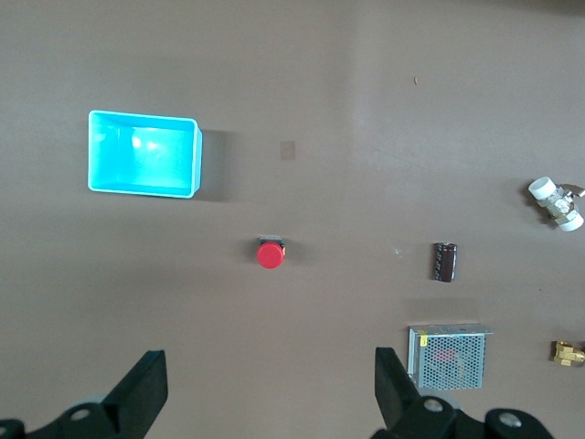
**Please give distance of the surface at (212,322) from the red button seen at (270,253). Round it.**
18 cm.

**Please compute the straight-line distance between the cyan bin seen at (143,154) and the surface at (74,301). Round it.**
27 cm.

